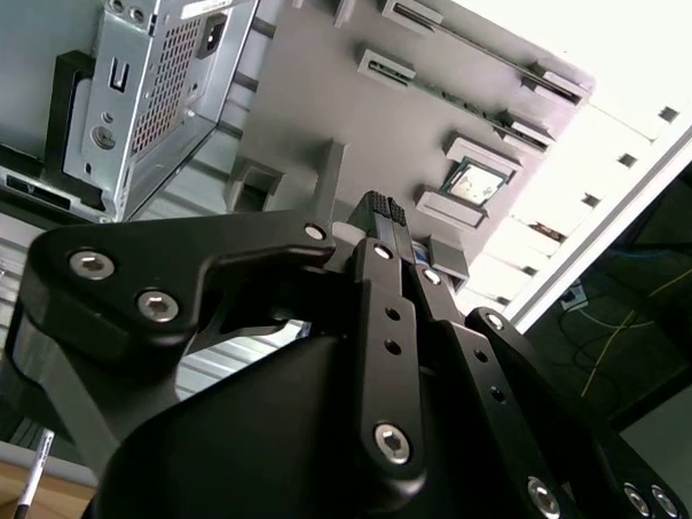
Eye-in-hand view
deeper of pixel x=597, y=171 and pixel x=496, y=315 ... Pixel x=597, y=171.
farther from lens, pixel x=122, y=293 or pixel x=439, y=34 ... Pixel x=439, y=34.
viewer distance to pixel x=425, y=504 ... 0.07 metres.
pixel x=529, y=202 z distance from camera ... 0.37 metres.
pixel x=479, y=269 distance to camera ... 0.41 metres.
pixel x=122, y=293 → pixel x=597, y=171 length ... 0.37 metres.
